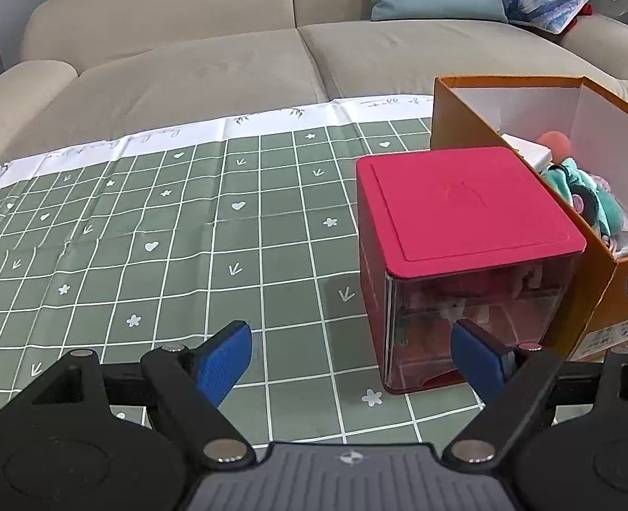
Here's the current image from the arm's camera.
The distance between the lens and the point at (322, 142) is 54.0 centimeters.
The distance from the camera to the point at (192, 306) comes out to 34.7 centimeters.
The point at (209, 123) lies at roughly 62.5 centimeters from the camera.
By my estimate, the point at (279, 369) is 29.6 centimeters from the camera.
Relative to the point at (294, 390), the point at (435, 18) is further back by 74.9 centimeters.
